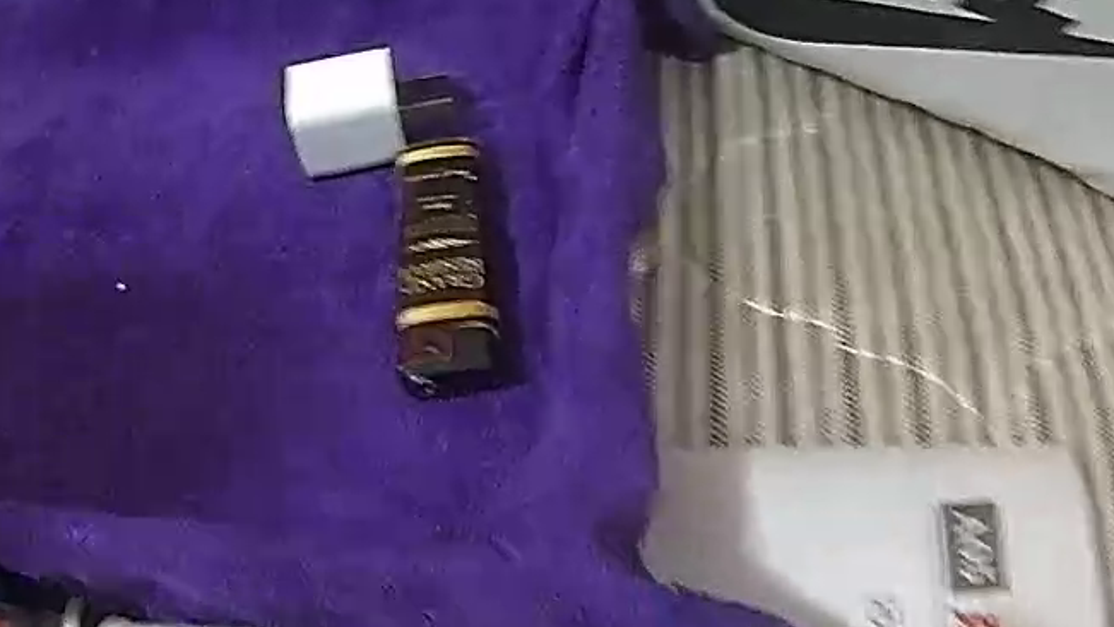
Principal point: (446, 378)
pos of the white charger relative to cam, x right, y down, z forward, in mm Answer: (-35, -76, 270)
